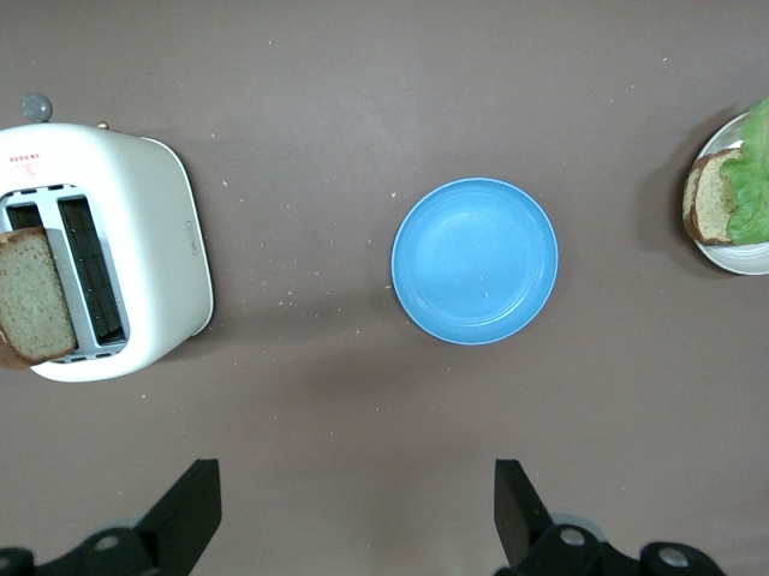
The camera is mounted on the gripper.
Prompt: Which one is closer to the fingertips here, the toaster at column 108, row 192 or the blue plate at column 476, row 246? Return JSON.
Response: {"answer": "toaster"}

Prompt: lateral offset of the slice at column 36, row 324 from the gripper fingers, in m? Return JSON. Count right as positive.
Response: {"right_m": -0.268}

Prompt: how far do I still have to push forward to be even with the slice at column 36, row 324
Use m. Return JSON.
Response: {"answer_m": 0.202}

Prompt: Give the vertical distance between the gripper's pointing direction and the slice at column 36, row 324 in the hand-mounted camera view. Use m. Return JSON. Count down as positive.
Response: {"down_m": -0.019}

